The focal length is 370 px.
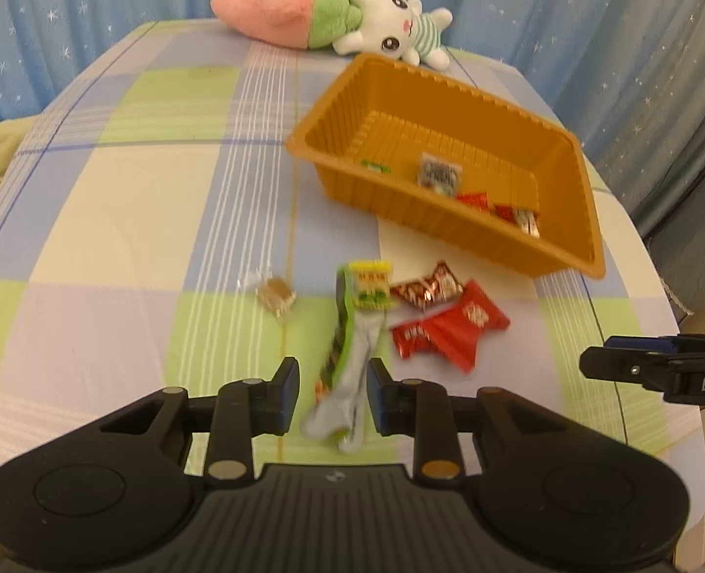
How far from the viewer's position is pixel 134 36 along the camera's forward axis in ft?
1.525

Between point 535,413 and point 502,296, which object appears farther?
point 502,296

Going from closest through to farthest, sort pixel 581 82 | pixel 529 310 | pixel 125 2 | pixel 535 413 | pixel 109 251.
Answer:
pixel 535 413
pixel 109 251
pixel 529 310
pixel 125 2
pixel 581 82

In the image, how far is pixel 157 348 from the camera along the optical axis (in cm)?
21.7

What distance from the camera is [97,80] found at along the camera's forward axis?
0.368 metres

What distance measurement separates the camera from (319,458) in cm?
20.2

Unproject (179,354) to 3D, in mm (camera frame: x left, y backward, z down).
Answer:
(114, -218, 46)

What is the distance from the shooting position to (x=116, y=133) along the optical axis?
0.316 m

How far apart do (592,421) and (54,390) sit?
41.4cm

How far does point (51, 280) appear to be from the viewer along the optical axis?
22.0 cm

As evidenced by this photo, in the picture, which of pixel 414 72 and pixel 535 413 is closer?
pixel 535 413

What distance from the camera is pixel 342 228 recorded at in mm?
299

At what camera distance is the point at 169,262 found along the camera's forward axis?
0.252 meters

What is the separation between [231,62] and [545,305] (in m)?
0.496

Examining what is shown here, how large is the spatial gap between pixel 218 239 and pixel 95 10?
0.776 m

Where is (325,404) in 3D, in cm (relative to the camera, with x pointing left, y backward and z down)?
(1.5, -19.6, 6.6)

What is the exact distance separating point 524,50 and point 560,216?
686mm

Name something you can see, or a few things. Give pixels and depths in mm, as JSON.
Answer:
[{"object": "green-and-silver snack packet", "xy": [344, 373], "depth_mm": 208}, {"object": "orange tray", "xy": [583, 260], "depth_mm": 263}, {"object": "checked tablecloth", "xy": [124, 222], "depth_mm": 262}]
